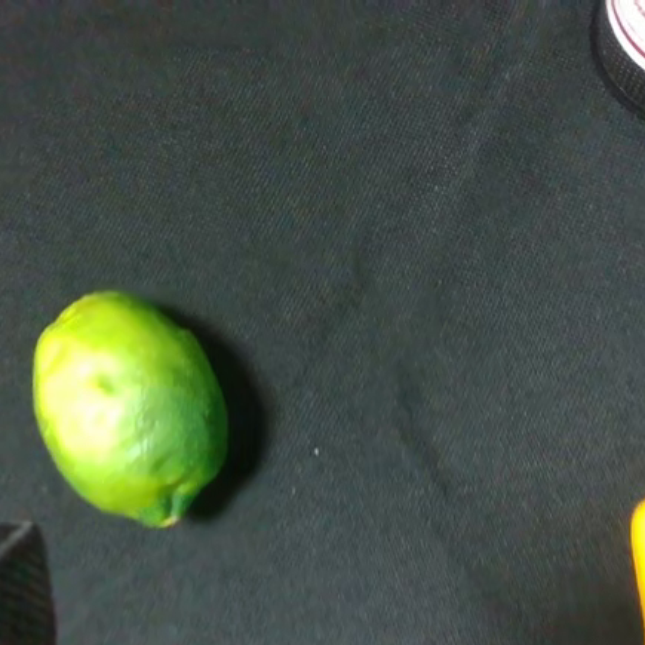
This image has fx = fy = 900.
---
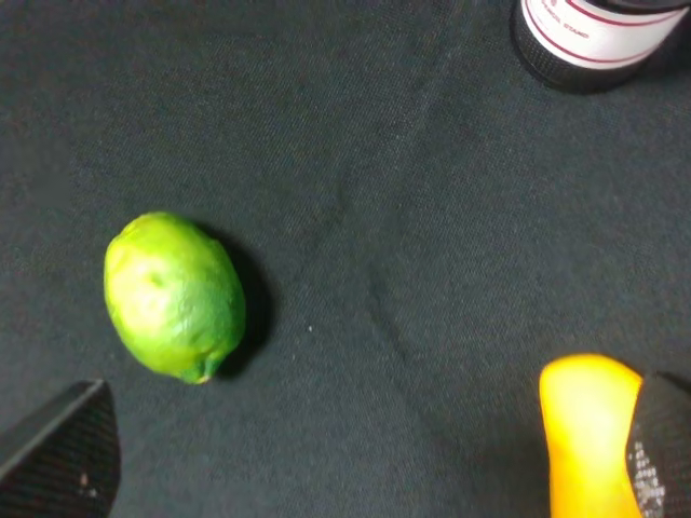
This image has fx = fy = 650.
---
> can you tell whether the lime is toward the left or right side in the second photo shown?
Left
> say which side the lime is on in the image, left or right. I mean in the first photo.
Left
